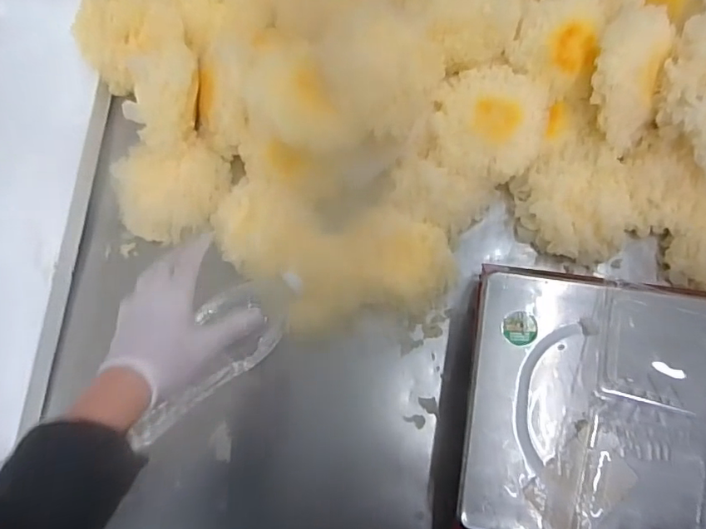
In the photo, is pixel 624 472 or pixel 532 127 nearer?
pixel 624 472

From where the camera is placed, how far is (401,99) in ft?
1.661

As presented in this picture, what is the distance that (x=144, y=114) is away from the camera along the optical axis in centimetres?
56.4

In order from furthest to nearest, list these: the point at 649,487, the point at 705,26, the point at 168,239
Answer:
the point at 168,239 → the point at 705,26 → the point at 649,487

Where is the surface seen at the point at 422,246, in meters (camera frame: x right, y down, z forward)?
(0.076, -0.019, 0.528)

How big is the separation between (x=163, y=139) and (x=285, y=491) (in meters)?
0.399

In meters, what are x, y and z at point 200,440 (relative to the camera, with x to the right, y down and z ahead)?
(-0.158, 0.188, 0.561)

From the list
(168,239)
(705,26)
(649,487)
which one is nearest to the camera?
(649,487)

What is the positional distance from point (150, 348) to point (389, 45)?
1.153 ft

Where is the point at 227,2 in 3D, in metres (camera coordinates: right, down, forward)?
(-0.142, -0.304, 0.612)

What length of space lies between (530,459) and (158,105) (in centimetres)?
50.3

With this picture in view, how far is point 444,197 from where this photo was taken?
21.33 inches

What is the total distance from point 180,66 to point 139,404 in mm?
346

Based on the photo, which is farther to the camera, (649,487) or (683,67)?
(683,67)

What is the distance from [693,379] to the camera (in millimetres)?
395

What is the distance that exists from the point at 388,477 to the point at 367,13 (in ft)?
1.559

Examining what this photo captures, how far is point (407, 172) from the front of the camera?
549mm

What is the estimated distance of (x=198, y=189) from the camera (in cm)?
58.9

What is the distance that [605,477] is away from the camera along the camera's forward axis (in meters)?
0.390

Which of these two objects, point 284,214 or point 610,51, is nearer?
point 610,51

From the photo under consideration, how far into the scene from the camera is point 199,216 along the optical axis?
0.589 m

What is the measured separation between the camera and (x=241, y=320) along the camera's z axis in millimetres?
453

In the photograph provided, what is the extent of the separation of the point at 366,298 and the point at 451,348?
0.107 metres
